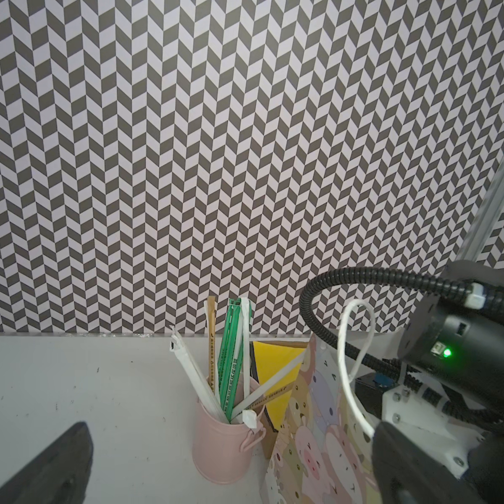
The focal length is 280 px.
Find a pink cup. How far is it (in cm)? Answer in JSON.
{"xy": [224, 443], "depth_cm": 37.3}
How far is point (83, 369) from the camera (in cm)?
54.4
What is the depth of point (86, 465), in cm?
8.9
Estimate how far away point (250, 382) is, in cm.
43.1
